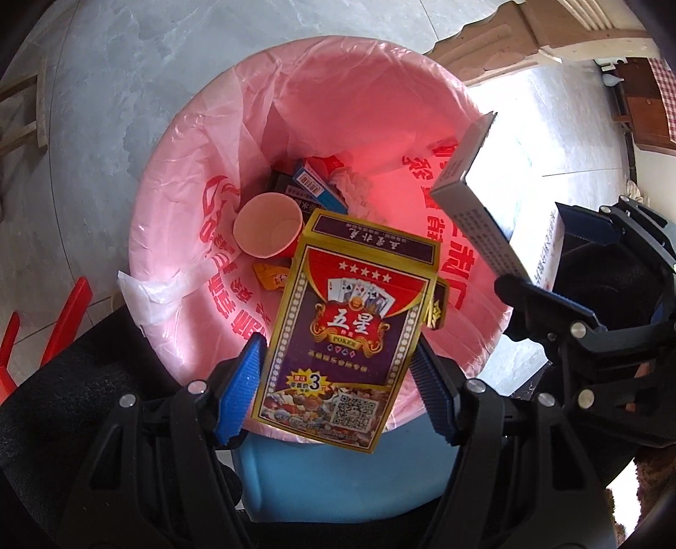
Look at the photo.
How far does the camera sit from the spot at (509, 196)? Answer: 10.1 centimeters
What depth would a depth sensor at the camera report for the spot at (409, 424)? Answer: 26.5 centimeters
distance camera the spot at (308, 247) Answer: 10.5 centimeters
